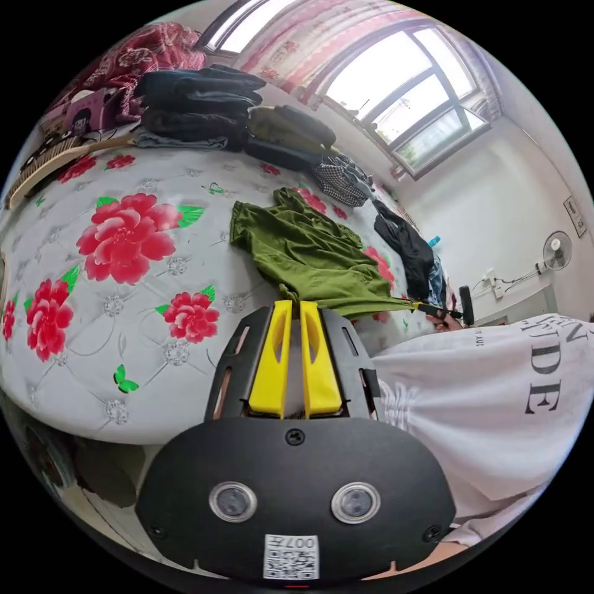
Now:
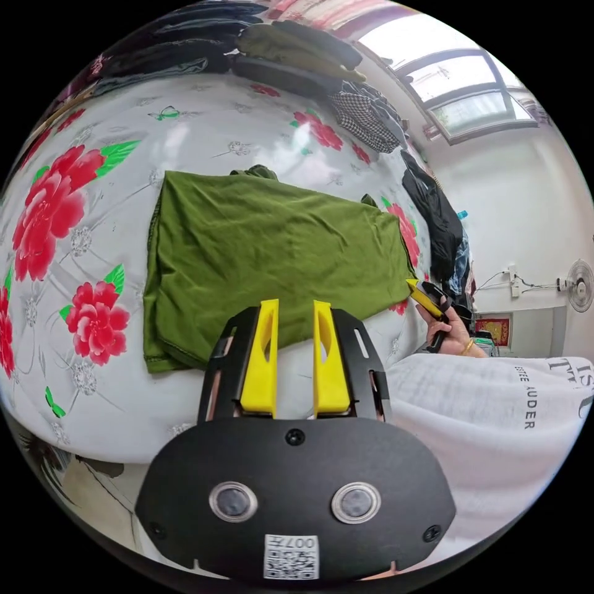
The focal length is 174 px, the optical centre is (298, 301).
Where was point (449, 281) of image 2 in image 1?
[428, 299]
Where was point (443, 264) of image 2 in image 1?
[417, 285]
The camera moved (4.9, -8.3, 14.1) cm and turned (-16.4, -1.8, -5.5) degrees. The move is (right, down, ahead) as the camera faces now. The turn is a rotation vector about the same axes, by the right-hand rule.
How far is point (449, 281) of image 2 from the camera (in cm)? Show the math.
In image 1: (428, 299)
Lens distortion: too large to triangulate
Depth ≈ 69.6 cm
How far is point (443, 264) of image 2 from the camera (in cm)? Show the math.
In image 1: (417, 285)
Lens distortion: too large to triangulate
Depth ≈ 57.4 cm
